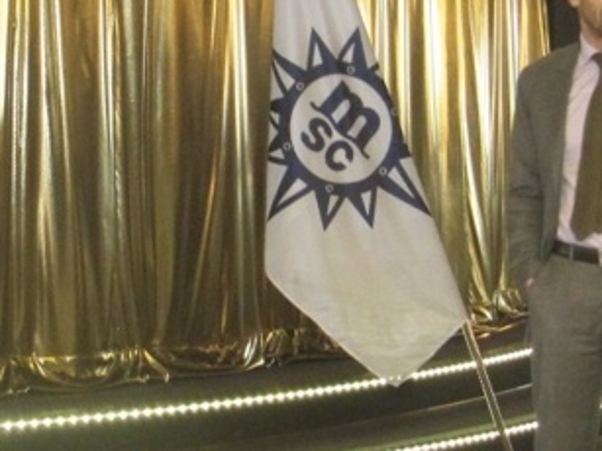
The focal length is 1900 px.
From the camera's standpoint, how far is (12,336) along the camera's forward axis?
6537 millimetres

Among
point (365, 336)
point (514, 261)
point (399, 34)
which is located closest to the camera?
point (514, 261)

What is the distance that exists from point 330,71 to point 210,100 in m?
0.88

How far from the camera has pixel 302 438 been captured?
6651mm

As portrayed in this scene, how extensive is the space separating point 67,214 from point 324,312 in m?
1.12

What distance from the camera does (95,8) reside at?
6597 millimetres

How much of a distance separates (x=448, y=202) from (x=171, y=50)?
1.43 metres

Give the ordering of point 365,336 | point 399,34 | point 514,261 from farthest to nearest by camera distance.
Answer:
point 399,34 > point 365,336 > point 514,261

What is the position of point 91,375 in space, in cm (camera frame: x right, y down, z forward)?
(-73, 52, 662)

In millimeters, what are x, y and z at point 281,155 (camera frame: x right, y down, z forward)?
(-62, -220, 5997)

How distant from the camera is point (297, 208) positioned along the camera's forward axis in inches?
236

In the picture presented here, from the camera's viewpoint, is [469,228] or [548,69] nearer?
[548,69]

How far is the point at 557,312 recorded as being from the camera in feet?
14.9

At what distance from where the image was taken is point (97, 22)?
6.60 meters

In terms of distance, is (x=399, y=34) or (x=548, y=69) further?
(x=399, y=34)

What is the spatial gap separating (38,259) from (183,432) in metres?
0.78

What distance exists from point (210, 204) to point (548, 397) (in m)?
2.49

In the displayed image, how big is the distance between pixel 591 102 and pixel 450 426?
271 cm

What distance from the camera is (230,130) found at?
6826mm

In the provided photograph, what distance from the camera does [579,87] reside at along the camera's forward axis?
4.61 metres

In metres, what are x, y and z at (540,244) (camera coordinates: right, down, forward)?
(0.58, 0.05, 4.62)

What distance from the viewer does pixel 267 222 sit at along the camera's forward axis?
6.03 meters

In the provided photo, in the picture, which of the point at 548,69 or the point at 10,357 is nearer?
the point at 548,69
